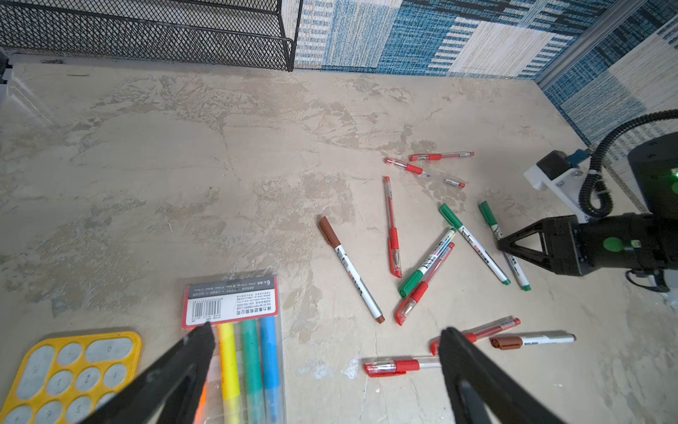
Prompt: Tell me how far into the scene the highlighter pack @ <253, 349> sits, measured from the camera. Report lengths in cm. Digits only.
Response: 23.4

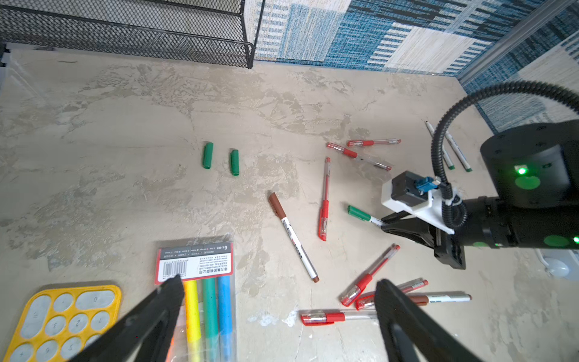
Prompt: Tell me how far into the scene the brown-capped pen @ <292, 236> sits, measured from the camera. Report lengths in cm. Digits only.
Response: 31.5

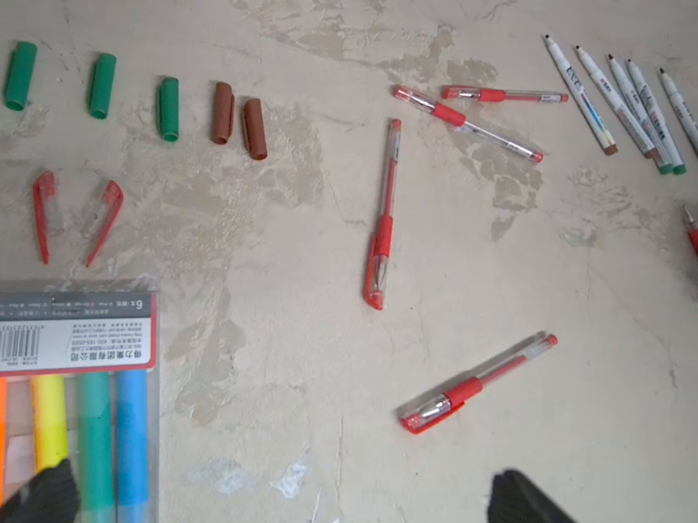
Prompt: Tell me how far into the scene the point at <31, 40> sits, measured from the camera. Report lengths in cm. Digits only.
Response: 27.0

